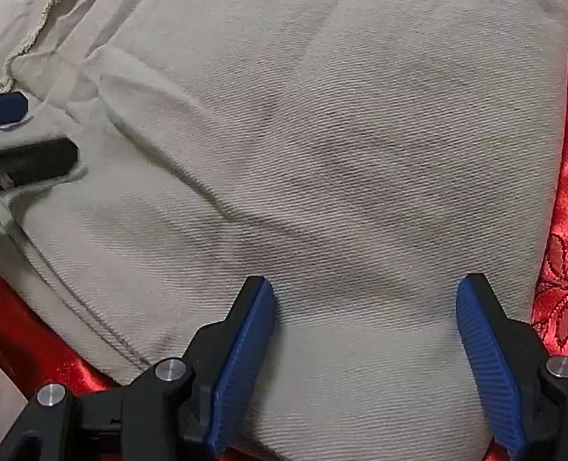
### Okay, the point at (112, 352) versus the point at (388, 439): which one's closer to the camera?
The point at (388, 439).

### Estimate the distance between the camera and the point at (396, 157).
About 12.7 cm.

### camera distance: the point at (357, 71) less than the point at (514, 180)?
No.

